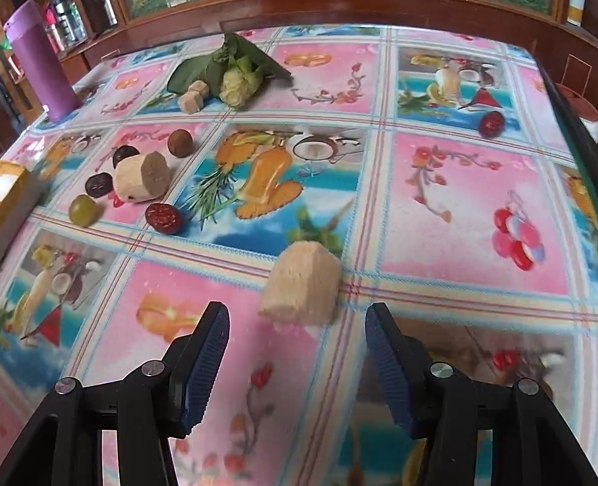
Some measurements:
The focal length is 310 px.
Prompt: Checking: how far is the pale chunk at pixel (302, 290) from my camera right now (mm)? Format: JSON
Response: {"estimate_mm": 128}

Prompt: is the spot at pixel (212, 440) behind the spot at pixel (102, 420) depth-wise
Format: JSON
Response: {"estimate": true}

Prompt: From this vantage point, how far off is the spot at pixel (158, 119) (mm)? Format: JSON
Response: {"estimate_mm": 289}

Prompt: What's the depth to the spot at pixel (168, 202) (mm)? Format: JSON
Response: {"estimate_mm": 209}

